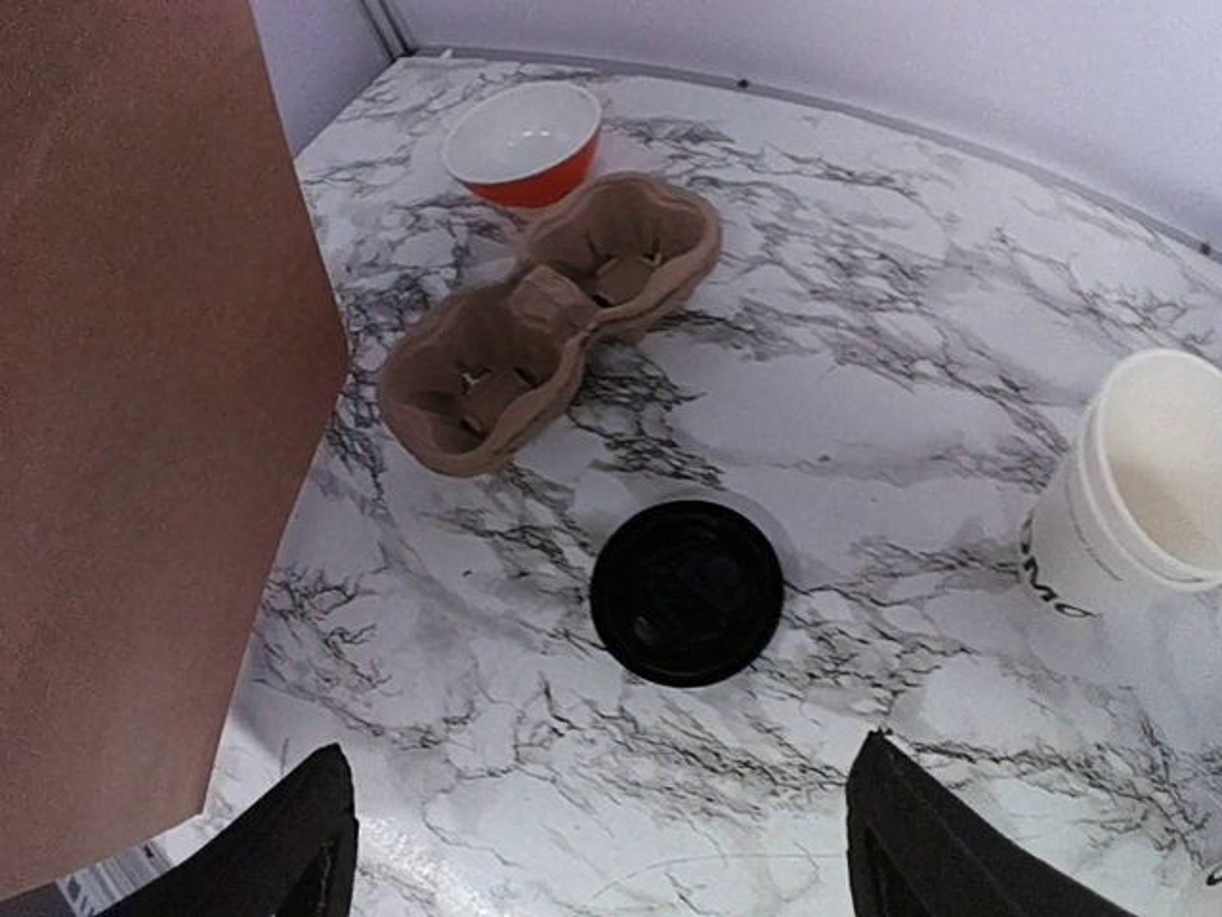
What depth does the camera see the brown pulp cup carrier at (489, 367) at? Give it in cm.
38.9 centimeters
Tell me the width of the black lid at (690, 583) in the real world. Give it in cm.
8.8 centimeters
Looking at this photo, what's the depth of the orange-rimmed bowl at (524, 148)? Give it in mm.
466 millimeters
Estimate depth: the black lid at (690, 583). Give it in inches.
12.4 inches
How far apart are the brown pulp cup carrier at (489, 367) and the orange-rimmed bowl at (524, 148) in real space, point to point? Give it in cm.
19.8 centimeters
